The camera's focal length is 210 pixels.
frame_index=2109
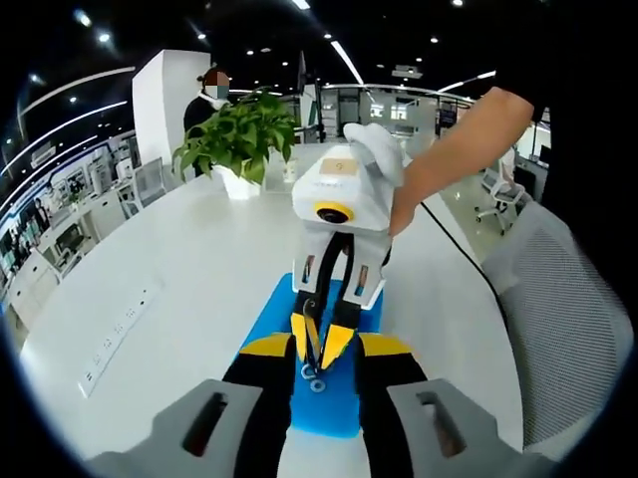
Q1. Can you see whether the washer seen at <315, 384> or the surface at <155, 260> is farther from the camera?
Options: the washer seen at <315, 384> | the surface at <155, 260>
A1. the surface at <155, 260>

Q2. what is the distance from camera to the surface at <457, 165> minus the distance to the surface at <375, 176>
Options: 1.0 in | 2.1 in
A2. 2.1 in

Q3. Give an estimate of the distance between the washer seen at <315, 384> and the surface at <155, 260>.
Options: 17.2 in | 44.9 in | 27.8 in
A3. 17.2 in

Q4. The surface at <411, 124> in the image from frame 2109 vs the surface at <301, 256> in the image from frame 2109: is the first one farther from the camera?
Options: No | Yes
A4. Yes

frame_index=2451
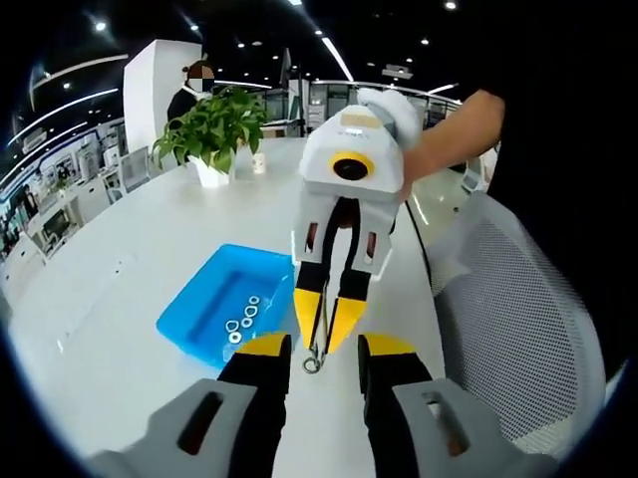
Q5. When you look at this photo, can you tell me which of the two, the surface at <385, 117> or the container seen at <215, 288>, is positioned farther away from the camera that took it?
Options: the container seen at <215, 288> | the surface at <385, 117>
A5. the container seen at <215, 288>

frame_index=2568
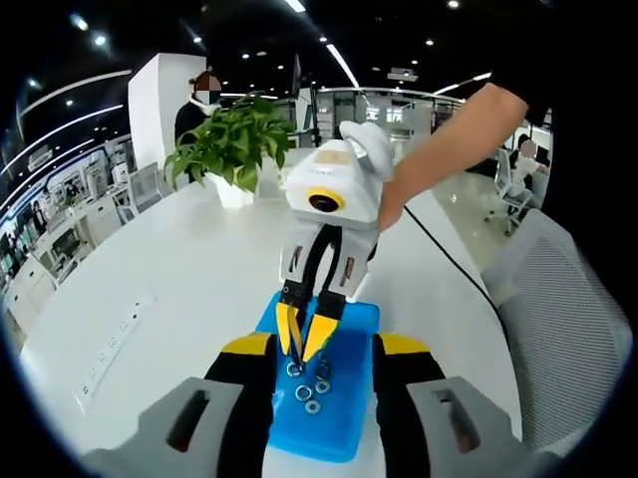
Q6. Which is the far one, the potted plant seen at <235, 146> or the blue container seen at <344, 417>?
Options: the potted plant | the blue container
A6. the potted plant

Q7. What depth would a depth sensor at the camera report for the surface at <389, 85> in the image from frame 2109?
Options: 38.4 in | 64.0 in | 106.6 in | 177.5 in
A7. 177.5 in

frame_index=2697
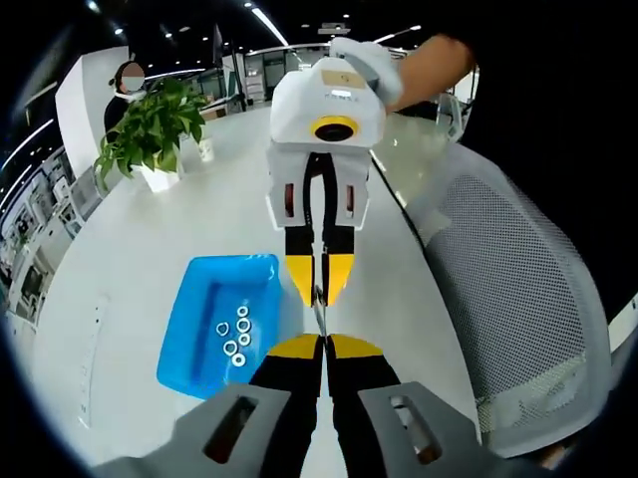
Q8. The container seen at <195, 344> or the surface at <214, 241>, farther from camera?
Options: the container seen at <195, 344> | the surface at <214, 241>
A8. the surface at <214, 241>

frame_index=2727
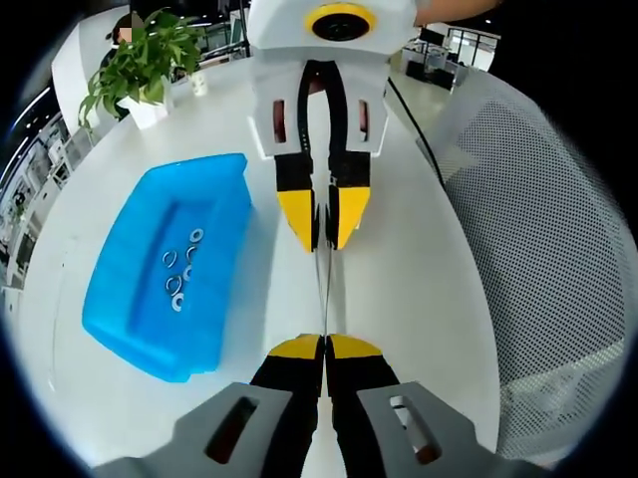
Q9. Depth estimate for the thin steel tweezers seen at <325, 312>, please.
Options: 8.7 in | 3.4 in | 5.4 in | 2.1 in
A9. 5.4 in

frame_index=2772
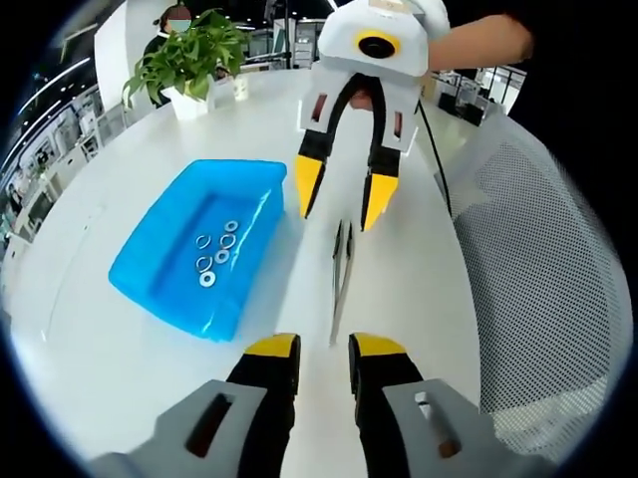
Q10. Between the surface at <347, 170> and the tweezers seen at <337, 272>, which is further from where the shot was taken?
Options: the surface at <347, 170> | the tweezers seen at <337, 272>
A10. the surface at <347, 170>

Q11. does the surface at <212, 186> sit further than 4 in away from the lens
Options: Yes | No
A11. Yes

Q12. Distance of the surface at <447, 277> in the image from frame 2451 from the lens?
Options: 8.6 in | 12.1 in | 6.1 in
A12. 12.1 in

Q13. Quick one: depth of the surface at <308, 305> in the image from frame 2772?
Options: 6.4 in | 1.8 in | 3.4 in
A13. 6.4 in

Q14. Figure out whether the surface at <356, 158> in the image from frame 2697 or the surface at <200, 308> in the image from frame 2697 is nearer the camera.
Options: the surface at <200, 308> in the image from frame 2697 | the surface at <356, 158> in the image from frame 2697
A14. the surface at <356, 158> in the image from frame 2697

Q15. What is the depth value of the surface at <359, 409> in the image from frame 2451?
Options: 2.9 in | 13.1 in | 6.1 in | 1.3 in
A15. 6.1 in

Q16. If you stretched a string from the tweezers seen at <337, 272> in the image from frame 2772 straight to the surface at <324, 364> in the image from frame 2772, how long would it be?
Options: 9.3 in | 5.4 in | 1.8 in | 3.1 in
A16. 3.1 in

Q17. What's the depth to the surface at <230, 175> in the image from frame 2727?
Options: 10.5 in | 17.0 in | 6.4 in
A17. 6.4 in

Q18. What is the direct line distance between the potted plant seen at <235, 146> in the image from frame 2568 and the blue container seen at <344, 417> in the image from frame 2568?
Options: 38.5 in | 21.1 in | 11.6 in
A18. 21.1 in

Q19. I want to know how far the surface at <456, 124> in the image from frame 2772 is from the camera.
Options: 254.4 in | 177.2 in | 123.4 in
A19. 123.4 in

